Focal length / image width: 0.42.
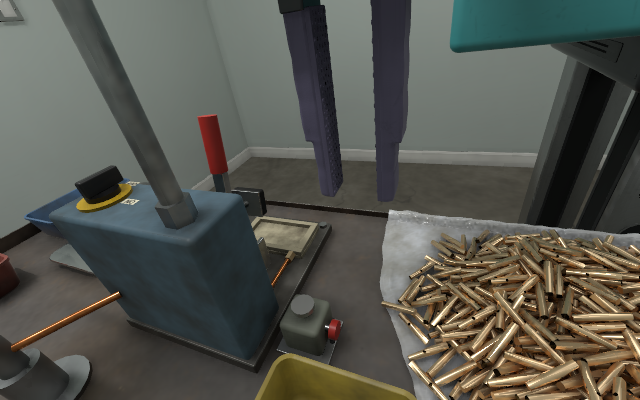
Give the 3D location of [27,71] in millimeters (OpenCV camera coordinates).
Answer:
(-1285, -564, 1242)

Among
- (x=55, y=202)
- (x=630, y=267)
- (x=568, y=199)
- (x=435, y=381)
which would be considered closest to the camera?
(x=435, y=381)

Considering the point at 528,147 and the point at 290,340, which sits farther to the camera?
the point at 528,147

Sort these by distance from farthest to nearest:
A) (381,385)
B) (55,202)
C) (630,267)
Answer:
(55,202), (630,267), (381,385)

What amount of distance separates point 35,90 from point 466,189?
231.3 centimetres

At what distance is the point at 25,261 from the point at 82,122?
1306 millimetres

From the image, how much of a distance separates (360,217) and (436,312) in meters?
0.194

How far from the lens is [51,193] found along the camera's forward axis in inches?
53.44

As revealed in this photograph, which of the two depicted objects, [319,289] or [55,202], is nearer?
[319,289]

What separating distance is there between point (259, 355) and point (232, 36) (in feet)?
8.030

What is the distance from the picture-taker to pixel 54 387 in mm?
269

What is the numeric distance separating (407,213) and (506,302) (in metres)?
0.194

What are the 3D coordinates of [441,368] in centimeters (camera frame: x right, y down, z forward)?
(10.6, 14.8, 24.8)

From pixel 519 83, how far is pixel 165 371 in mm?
2136

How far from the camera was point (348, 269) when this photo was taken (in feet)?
1.198

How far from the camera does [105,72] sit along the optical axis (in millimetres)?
148

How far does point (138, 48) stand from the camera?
5.499 ft

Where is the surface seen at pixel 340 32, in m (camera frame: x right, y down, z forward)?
(0.137, -1.120, 1.891)

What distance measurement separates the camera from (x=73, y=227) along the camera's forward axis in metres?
0.240

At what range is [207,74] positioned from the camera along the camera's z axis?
217.7cm

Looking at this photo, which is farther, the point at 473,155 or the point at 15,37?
the point at 473,155

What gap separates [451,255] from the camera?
34.9cm

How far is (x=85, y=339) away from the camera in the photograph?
0.331 m
